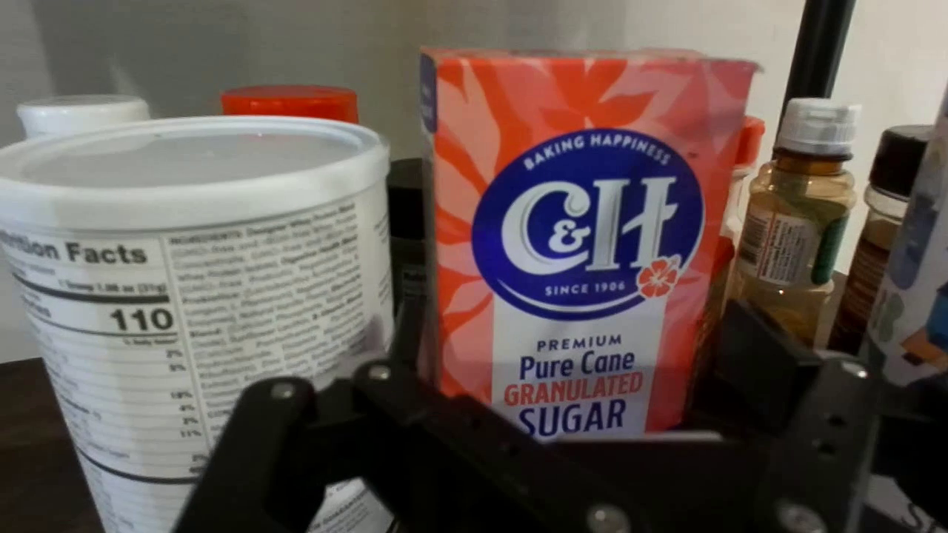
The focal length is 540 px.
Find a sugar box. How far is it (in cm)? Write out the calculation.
Location: (585, 237)
Edges: (431, 243), (712, 248)
Span in the image = √((712 - 431)² + (248 - 243)²) = 281 px
Real span ≈ 9.4 cm
Depth = focal length · real span / span in the image = 540 · 9.4 / 281 = 18.1 cm
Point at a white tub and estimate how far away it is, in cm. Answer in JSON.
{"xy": [199, 295], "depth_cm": 12.1}
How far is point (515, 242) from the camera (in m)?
0.167
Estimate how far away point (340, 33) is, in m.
0.399
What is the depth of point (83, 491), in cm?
21.8
